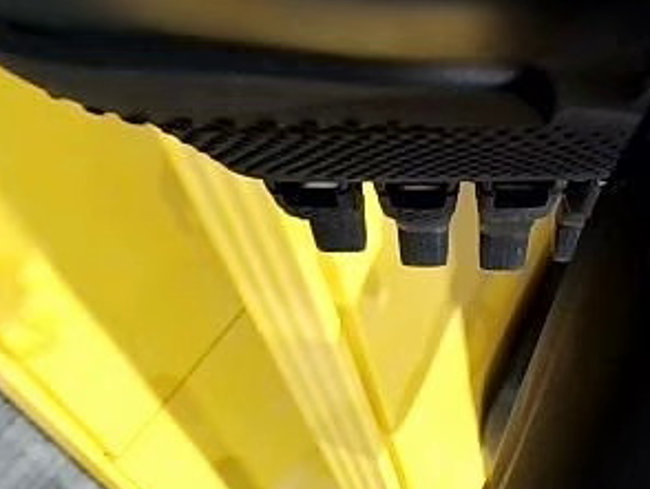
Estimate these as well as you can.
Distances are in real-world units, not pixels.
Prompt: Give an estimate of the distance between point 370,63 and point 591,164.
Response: approximately 4 centimetres

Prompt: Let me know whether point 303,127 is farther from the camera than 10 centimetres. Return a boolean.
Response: false

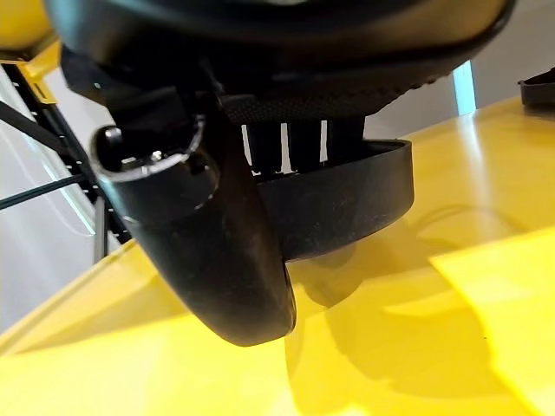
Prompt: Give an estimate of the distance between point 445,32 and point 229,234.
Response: approximately 6 centimetres

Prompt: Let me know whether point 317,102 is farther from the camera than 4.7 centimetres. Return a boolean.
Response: true

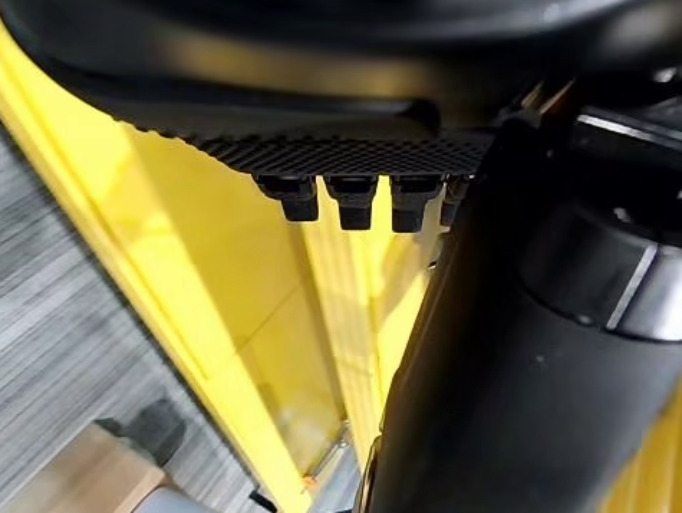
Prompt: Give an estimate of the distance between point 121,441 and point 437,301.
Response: approximately 94 centimetres

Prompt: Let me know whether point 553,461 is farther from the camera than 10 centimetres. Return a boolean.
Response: false

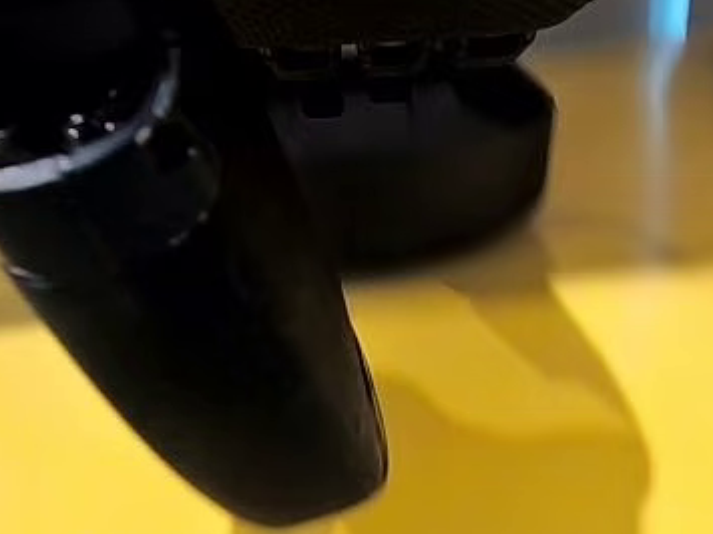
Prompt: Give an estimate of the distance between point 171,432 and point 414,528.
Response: approximately 7 centimetres

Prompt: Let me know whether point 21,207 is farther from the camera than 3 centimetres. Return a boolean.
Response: true

